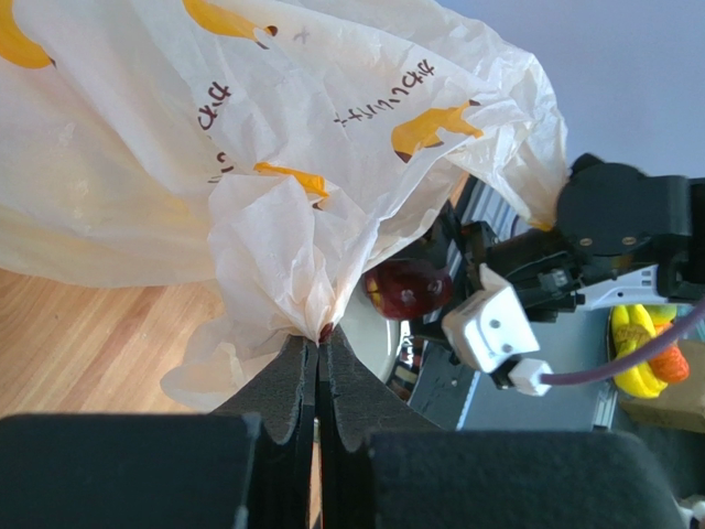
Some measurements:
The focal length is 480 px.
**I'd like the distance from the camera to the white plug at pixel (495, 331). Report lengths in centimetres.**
The camera is 28.4 centimeters from the white plug at pixel (495, 331).

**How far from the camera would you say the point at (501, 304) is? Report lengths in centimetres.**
Looks like 28.5 centimeters.

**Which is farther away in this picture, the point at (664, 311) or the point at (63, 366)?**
The point at (664, 311), it's more distant.

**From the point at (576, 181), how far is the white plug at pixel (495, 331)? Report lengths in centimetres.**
My estimate is 10.5 centimeters.

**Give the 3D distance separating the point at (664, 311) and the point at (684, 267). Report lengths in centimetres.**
My estimate is 77.3 centimeters.

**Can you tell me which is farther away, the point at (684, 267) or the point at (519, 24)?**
The point at (519, 24) is farther.

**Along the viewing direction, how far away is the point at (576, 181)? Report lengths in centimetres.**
The depth is 29.8 centimeters.

